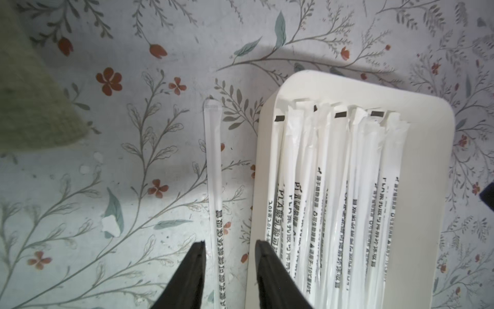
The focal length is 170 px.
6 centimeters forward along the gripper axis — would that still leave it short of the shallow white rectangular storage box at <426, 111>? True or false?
True.

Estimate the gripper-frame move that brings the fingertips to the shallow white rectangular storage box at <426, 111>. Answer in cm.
17.8 centimeters to the right, 4.8 centimeters up and 9.7 centimeters forward.

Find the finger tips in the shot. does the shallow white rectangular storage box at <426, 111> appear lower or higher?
Higher.

